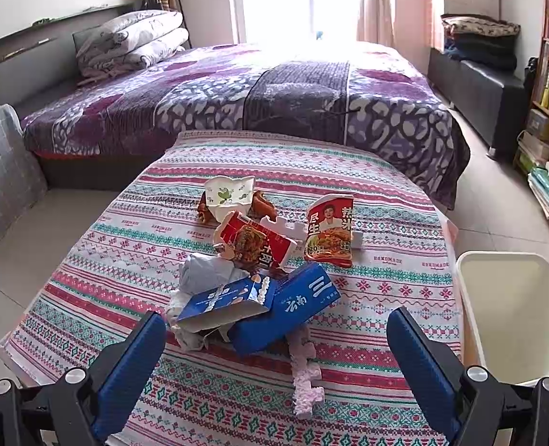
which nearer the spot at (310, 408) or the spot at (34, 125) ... The spot at (310, 408)
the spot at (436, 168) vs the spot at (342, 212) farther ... The spot at (436, 168)
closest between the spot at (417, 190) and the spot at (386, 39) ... The spot at (417, 190)
